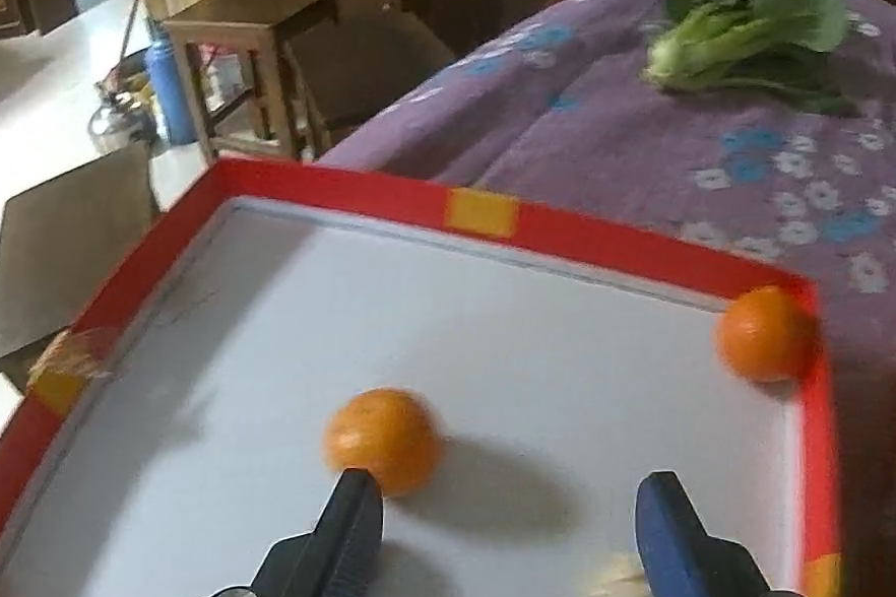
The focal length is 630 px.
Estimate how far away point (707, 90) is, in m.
0.381
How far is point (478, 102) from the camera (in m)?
0.343
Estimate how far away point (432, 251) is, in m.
0.255
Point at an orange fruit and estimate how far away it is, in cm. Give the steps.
Location: (387, 435)
Opposite edges: (335, 413), (436, 464)
Apparent size = sqrt((436 - 335)**2 + (464 - 413)**2) = 113 px
Actual size ~ 3.2 cm
Depth = focal length * actual size / apparent size = 630 * 3.2 / 113 = 17.8 cm
